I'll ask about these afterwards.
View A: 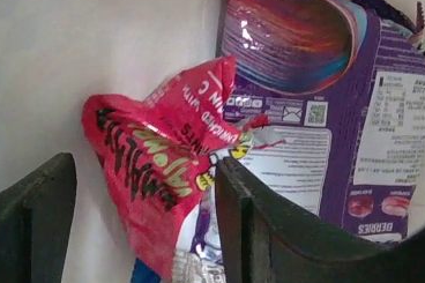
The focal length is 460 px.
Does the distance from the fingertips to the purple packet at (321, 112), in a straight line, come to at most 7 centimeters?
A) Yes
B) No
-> B)
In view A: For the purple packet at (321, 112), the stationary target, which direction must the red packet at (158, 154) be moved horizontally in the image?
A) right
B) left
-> A)
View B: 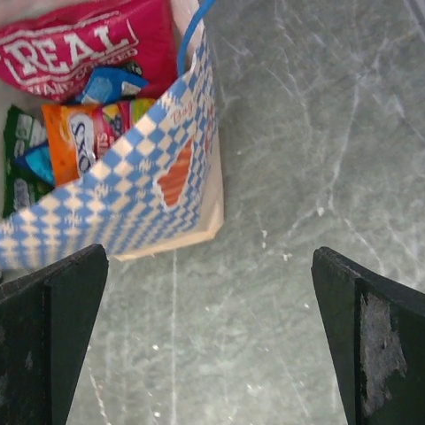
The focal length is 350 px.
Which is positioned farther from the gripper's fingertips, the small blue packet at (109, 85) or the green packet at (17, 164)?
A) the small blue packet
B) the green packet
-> B)
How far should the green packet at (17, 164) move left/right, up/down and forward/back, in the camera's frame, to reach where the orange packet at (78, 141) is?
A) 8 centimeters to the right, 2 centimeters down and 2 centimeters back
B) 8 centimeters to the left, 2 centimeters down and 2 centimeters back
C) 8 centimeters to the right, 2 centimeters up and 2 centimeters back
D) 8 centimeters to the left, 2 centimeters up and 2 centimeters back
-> C)
